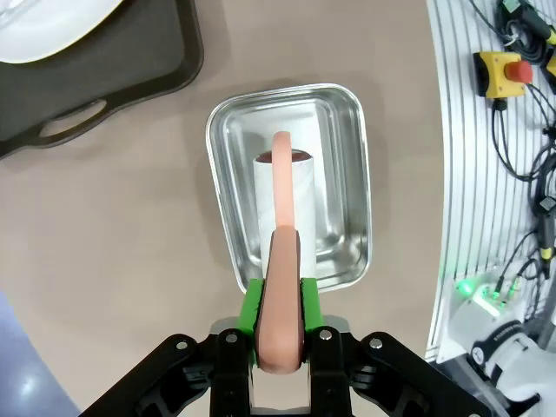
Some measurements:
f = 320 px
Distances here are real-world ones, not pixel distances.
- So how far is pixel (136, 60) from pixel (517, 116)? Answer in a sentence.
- The vector from pixel (136, 60) to pixel (517, 116) has a length of 63.6 centimetres.
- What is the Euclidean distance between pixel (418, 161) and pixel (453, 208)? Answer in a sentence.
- Measured in 3D, the distance from pixel (418, 161) to pixel (453, 208) is 26.5 centimetres.
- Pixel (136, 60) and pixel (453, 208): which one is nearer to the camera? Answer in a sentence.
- Checking pixel (136, 60) against pixel (453, 208), the one with less depth is pixel (136, 60).
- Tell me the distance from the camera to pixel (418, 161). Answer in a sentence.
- The range from the camera to pixel (418, 161) is 32.0 centimetres.
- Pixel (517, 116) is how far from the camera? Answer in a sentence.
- Measured from the camera, pixel (517, 116) is 46.6 centimetres away.
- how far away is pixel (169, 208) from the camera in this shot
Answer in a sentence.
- The depth of pixel (169, 208) is 30.6 centimetres.
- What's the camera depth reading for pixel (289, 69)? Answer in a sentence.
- From the viewpoint of this photo, pixel (289, 69) is 27.6 centimetres away.
